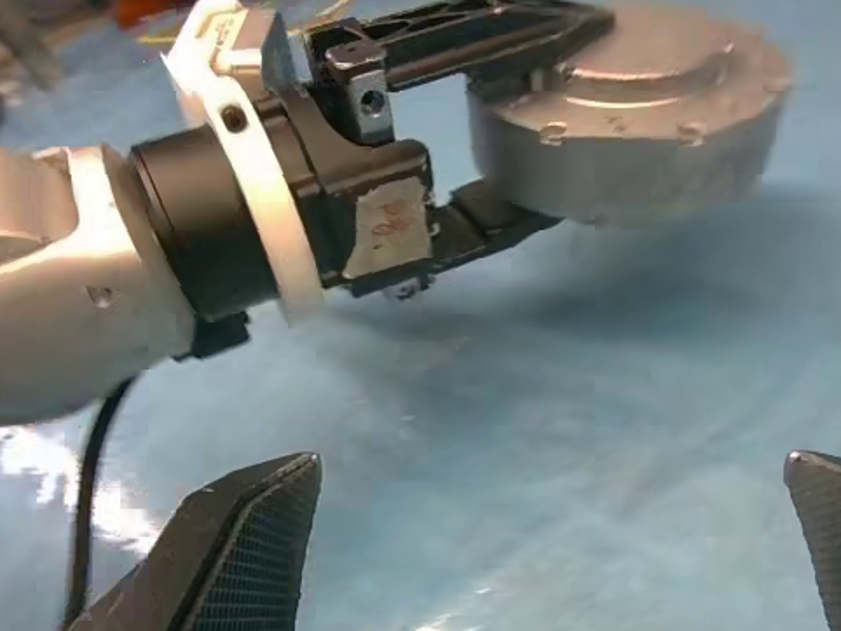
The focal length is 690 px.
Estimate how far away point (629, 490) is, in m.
0.192
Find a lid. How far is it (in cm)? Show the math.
Location: (658, 58)
Edges: (470, 115), (779, 115)
Size in the image = 779 − 470 = 309 px
True size ≈ 7.9 cm
Depth = focal length × true size ÷ size in the image = 690 × 7.9 ÷ 309 = 17.6 cm
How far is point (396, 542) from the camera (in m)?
0.199
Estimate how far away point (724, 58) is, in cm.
17.6
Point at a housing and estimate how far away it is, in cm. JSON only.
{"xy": [622, 169], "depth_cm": 16.8}
